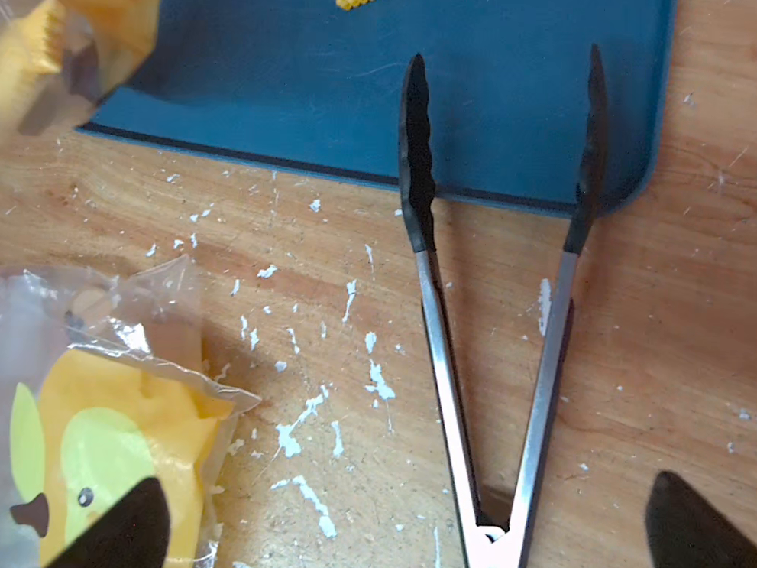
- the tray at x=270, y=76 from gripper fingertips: 280 mm
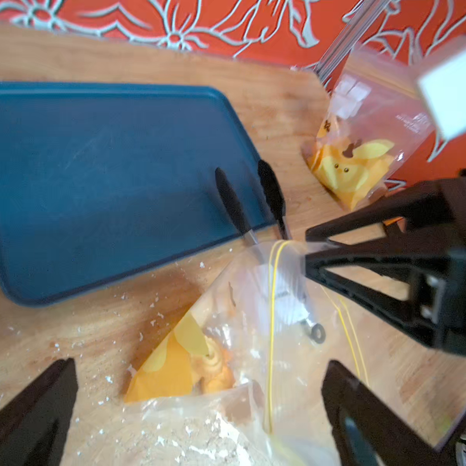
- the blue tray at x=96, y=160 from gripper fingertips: 301 mm
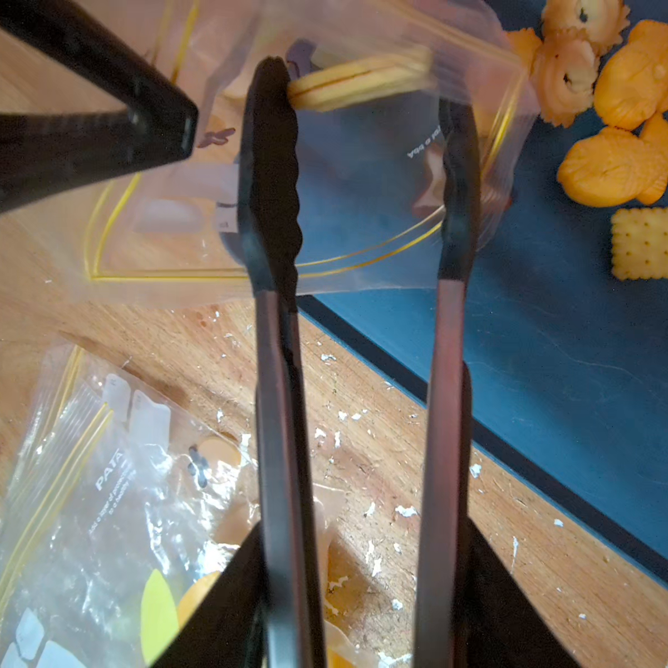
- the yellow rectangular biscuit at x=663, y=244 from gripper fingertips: 196 mm
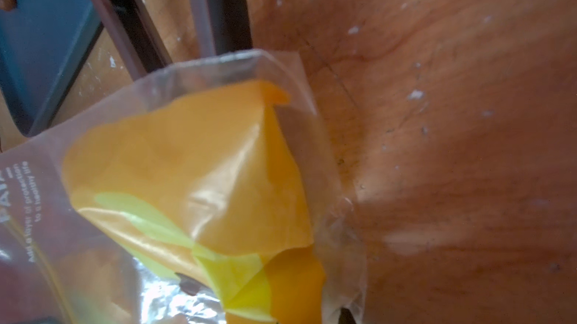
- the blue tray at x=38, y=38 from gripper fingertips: 296 mm
